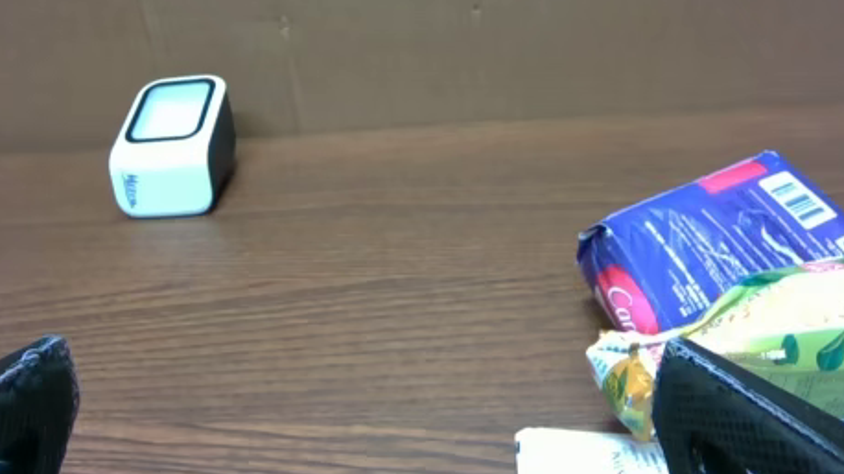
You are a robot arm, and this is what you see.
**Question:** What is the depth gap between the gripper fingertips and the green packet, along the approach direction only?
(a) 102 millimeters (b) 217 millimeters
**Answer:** a

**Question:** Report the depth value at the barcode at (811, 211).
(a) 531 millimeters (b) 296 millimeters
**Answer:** b

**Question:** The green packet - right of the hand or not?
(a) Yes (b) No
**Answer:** a

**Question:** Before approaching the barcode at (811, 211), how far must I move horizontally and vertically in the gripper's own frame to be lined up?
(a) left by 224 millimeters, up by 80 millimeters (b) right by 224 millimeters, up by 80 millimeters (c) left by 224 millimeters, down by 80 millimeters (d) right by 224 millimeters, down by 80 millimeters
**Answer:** d

